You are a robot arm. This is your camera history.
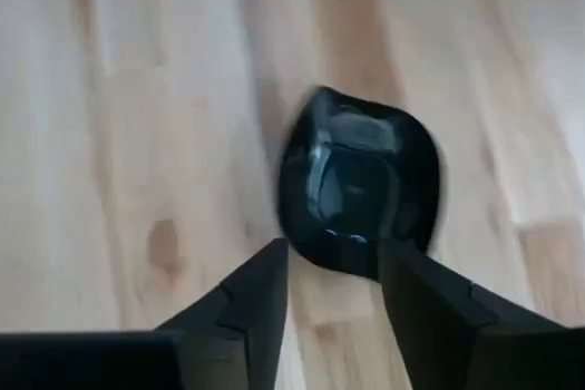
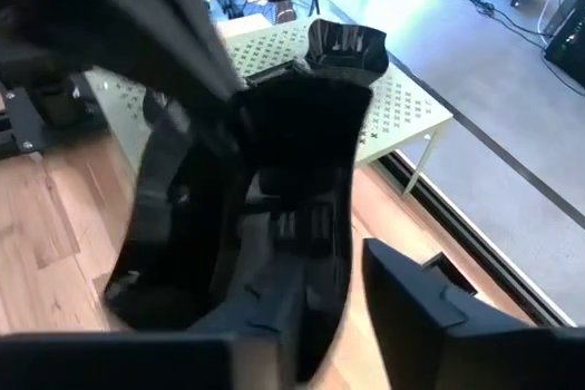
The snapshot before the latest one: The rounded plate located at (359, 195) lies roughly three inches from the fingertips.
